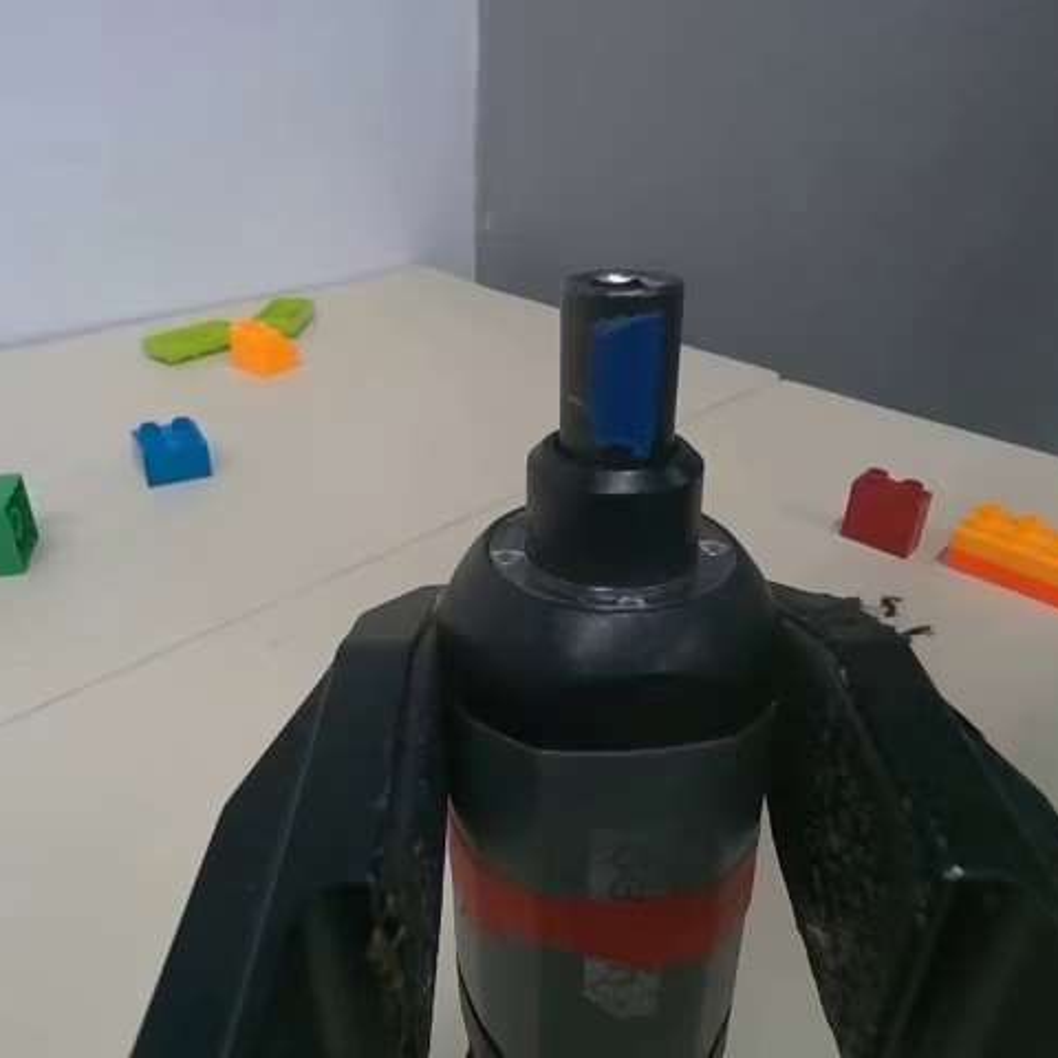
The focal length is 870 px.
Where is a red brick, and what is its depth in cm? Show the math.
Position in the image: (889, 508)
Endpoints: (849, 499), (924, 524)
Apparent size = sqrt((924 - 849)^2 + (524 - 499)^2) = 79 px
Physical size: about 3.3 cm
Depth = focal length * physical size / apparent size = 870 * 3.3 / 79 = 36.3 cm
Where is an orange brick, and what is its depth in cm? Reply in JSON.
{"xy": [1037, 554], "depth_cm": 34.6}
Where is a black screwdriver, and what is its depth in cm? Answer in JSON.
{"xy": [609, 662], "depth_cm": 7.2}
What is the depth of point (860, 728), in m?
0.067
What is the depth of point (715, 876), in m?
0.082
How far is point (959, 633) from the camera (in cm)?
33.1
